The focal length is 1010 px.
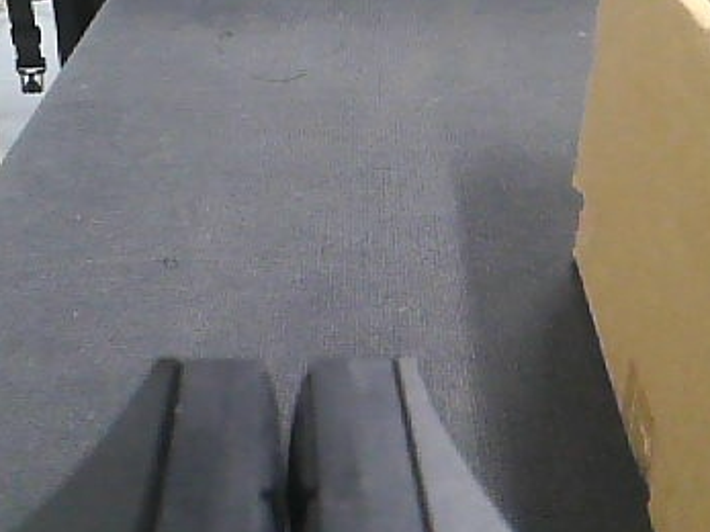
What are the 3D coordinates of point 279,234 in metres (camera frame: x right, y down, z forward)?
(-0.043, -0.018, 0.575)

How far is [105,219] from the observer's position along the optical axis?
0.584m

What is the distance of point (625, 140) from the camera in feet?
1.440

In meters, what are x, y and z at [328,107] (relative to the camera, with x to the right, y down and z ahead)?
(-0.018, -0.111, 0.708)

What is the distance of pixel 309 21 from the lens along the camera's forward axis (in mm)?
838

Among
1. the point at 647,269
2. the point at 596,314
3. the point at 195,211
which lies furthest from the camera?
the point at 195,211

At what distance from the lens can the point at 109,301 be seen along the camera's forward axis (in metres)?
0.521

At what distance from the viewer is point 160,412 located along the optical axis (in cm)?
9.3

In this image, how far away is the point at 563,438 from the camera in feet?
1.494

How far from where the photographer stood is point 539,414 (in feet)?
1.531

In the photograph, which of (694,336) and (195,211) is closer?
(694,336)

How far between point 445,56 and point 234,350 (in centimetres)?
37.8

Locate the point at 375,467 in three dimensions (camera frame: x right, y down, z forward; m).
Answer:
(0.002, 0.016, 0.087)

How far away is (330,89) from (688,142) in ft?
1.372

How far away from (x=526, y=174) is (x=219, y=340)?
0.240 m

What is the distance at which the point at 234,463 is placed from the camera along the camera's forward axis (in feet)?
0.283

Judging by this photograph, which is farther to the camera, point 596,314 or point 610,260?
point 596,314

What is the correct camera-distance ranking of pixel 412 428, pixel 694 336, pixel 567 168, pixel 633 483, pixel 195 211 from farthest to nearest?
pixel 567 168, pixel 195 211, pixel 633 483, pixel 694 336, pixel 412 428

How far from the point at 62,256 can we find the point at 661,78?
1.093ft

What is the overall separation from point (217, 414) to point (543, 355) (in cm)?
41.9

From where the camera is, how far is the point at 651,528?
0.418 meters

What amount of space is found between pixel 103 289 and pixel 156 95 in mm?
236

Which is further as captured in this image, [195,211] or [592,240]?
[195,211]
